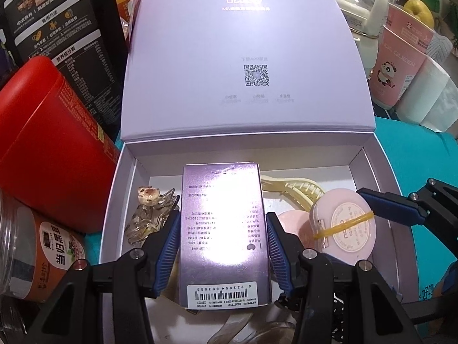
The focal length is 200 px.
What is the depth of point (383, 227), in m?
0.12
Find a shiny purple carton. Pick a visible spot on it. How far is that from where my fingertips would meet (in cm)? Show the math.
Where the fingertips would meet: pixel (220, 215), depth ≈ 13.1 cm
Shiny purple carton: pixel (224, 251), depth ≈ 10.0 cm
Forward = object depth − fingertip depth = 10.0 − 13.1 = -3.1 cm
Right of the fingertips ≈ 0.2 cm
Down from the fingertips ≈ 1.2 cm
Straight-line distance = √(forward² + right² + down²) = √((-3.1)² + 0.2² + 1.2²) = 3.3 cm
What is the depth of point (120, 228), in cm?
12.8
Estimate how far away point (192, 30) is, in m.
0.14
